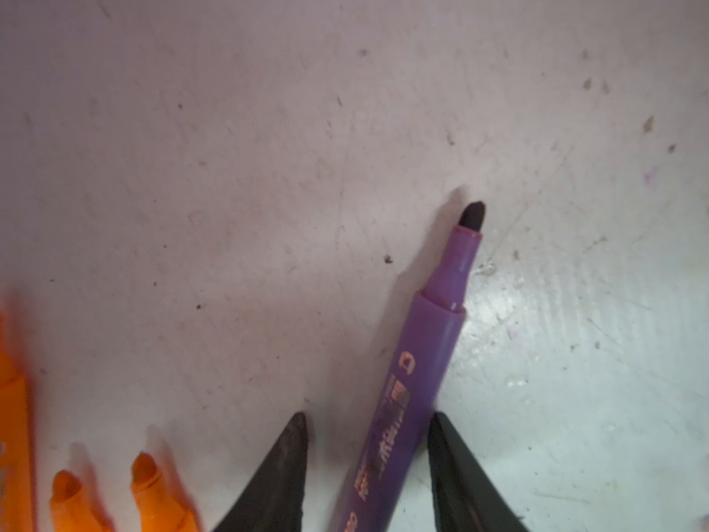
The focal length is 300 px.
> what is distance between the purple pen at (x=424, y=360) and the spot at (x=34, y=484)
Measure in centimetres. Tell me briefly.
Approximately 13.3 cm.
> how far apart the spot at (x=698, y=143) and the white table at (x=262, y=136)
Measure in centimetres. Answer in a sentence.
That's roughly 11.8 cm.
> Find the distance between the white table at (x=262, y=136) and the camera. Measure in centimetres. Answer in a sentence.
Its depth is about 8.1 cm.
> Compute the depth of the spot at (x=34, y=484) in camera coordinates. Measure in centimetres. Tell me briefly.
Somewhere near 10.5 cm.
